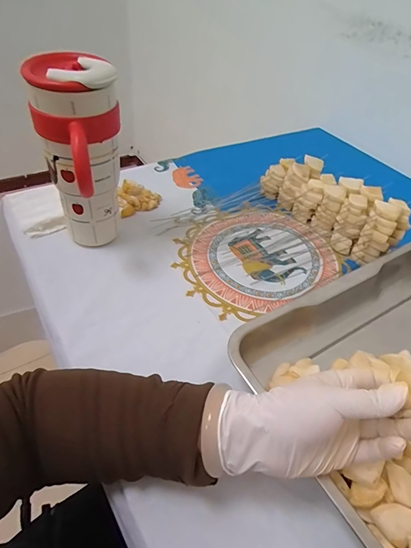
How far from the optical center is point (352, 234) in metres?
0.557

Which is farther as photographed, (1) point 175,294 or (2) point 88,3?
(2) point 88,3

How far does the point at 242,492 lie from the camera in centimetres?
32.3

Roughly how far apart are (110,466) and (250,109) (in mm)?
2110

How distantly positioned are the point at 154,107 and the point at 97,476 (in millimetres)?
1845

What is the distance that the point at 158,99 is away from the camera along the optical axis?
5.890ft

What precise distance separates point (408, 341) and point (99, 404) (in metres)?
0.396

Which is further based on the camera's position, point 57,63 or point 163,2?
point 163,2

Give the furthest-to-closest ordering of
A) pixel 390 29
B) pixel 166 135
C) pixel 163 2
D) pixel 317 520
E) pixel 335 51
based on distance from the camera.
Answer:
pixel 166 135 > pixel 335 51 > pixel 163 2 > pixel 390 29 > pixel 317 520

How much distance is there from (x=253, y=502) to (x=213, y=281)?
282mm

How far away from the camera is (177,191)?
66.5cm

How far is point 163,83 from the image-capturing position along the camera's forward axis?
174.6cm

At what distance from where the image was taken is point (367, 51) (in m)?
0.770

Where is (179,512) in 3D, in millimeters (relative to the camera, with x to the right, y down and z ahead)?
(-23, 211, 311)

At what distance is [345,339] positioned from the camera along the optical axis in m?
0.461

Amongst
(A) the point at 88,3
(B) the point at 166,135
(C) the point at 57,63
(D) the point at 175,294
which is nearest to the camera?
(C) the point at 57,63

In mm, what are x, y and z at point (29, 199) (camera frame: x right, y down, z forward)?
(-306, -131, 610)

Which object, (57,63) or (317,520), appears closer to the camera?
(317,520)

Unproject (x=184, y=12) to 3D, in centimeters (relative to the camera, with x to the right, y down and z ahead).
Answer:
(-9.3, -118.0, 158.3)

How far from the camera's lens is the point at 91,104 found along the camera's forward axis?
0.388 m

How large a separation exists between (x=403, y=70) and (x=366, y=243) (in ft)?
1.473

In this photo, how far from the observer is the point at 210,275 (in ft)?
1.731

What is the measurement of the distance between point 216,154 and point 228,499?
26.19 inches
